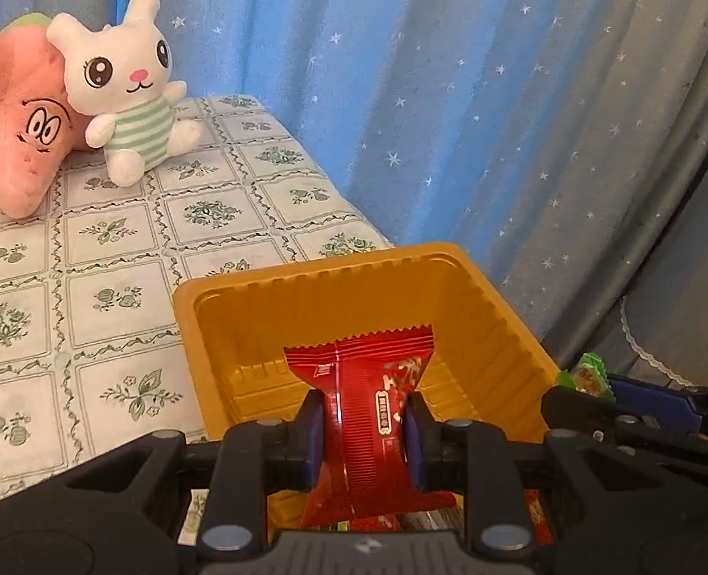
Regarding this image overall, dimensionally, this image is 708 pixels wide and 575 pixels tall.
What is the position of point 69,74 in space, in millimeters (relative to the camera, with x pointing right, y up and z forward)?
(-272, 201, 361)

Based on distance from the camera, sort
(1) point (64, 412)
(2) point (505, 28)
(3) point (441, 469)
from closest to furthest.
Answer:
1. (3) point (441, 469)
2. (1) point (64, 412)
3. (2) point (505, 28)

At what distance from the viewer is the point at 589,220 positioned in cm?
99.9

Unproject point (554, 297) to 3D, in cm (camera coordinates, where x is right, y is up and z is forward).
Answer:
(51.6, -2.7, 115.6)

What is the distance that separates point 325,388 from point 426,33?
0.712 metres

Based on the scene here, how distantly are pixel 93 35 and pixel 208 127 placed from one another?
215mm

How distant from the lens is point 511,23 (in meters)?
0.714

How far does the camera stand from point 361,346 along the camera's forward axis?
152mm

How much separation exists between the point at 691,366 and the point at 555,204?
0.548m

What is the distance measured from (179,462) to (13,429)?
0.823 ft

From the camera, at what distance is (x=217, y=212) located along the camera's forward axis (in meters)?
0.439

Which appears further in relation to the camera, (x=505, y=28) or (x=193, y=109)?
(x=505, y=28)

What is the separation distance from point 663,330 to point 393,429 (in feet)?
3.670

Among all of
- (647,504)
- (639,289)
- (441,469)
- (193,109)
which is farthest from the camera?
(639,289)

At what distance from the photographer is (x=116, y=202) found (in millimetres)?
421

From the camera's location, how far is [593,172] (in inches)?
36.94

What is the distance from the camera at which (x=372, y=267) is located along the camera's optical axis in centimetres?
33.3

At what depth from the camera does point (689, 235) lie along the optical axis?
0.901m

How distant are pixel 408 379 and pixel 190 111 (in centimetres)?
57.2

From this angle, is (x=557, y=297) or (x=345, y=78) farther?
(x=557, y=297)

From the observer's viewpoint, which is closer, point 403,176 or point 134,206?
point 134,206

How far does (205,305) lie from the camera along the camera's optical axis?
0.284 metres

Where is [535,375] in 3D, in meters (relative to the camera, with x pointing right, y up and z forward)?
(0.119, -0.058, 0.294)
